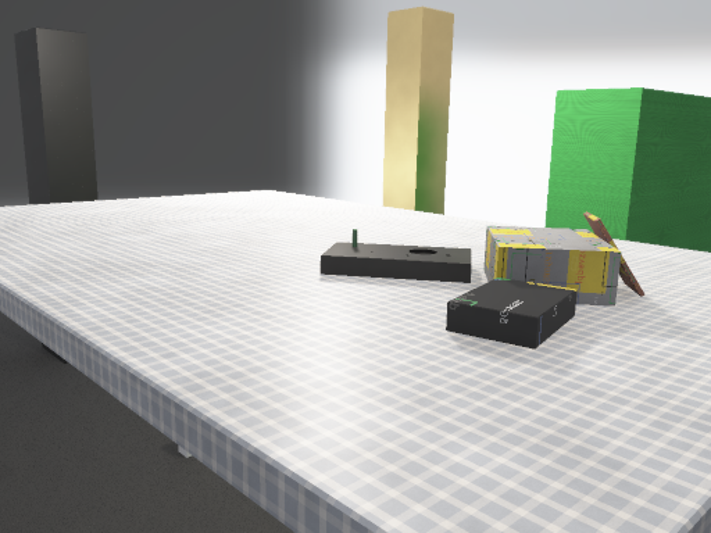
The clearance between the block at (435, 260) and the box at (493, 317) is 0.074 meters.
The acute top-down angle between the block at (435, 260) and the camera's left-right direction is 10 degrees.
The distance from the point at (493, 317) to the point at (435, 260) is 0.192 meters.
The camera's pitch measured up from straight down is 78 degrees.
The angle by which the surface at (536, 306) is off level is 0 degrees.
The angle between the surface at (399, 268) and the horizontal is 90 degrees.
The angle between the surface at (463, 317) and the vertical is 0 degrees.
